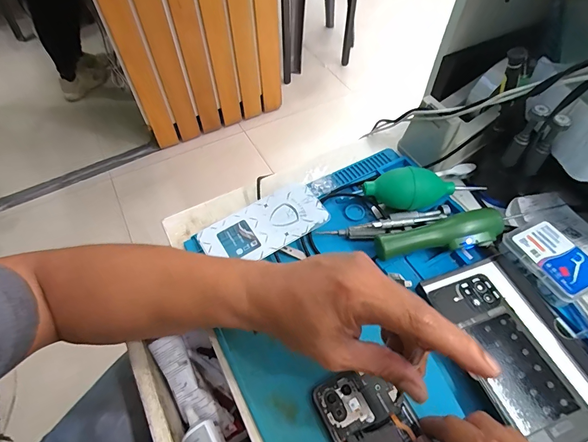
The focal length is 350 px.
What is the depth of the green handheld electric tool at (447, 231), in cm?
39.5
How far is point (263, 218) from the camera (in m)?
0.414
